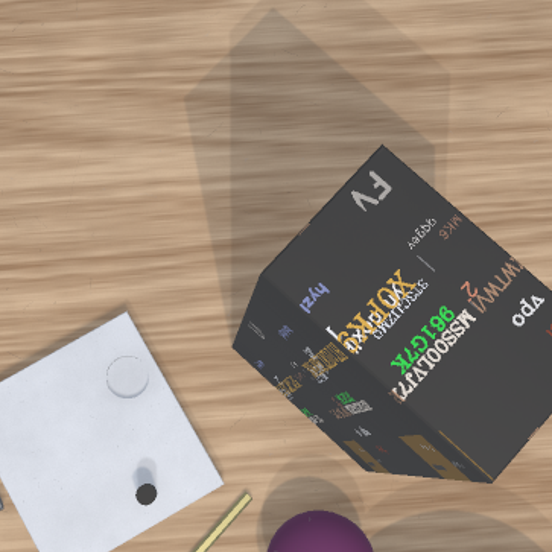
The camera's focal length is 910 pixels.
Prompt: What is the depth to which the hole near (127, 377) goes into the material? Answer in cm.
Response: 0.3 cm

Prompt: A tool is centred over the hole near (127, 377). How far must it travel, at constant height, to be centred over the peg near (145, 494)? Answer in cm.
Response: 6.3 cm

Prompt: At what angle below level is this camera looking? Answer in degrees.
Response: 78 deg

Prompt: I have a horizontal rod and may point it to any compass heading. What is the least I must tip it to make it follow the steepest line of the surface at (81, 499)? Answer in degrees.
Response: 0 deg

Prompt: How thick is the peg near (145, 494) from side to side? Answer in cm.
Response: 1.1 cm

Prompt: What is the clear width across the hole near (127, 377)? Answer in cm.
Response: 2.4 cm

